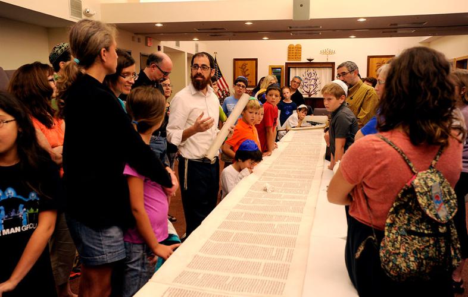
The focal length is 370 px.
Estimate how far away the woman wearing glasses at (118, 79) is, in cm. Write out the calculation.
Edge pixels: (119, 48), (125, 110)
Real size ≈ 36.8 cm
Size in pixels = √((125 − 119)² + (110 − 48)²) = 62 px
Distance from the camera = focal length × real size ÷ size in pixels = 370 × 36.8 ÷ 62 = 219.6 cm
